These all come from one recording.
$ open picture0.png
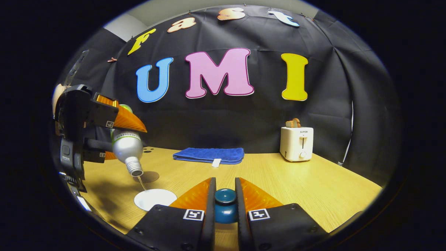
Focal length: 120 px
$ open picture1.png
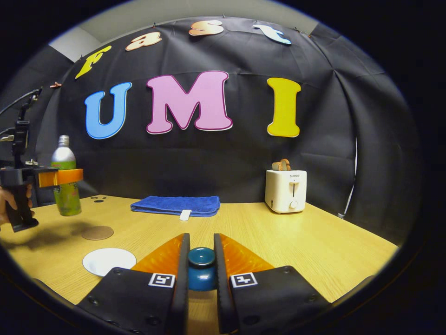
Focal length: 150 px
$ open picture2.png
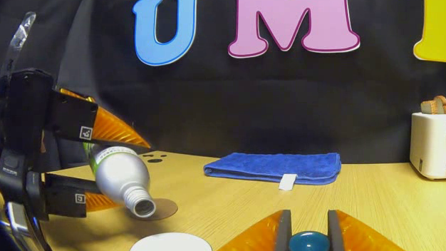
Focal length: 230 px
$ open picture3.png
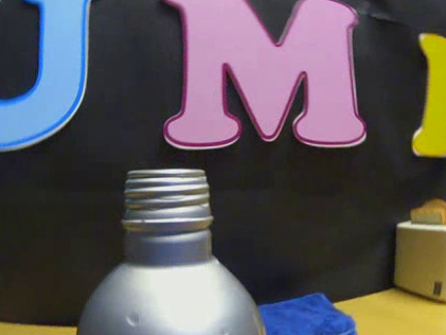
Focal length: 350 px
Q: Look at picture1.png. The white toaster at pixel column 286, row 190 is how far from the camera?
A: Somewhere near 45.3 centimeters.
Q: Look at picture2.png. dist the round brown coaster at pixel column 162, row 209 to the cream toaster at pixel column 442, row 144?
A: I'd say 56.5 centimeters.
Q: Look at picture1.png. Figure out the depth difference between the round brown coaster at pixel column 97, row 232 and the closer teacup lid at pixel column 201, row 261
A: My estimate is 16.5 centimeters.
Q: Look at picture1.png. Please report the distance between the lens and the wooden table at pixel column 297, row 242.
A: About 27.5 centimeters.
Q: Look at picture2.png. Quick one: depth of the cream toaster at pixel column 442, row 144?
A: It's 28.7 centimeters away.
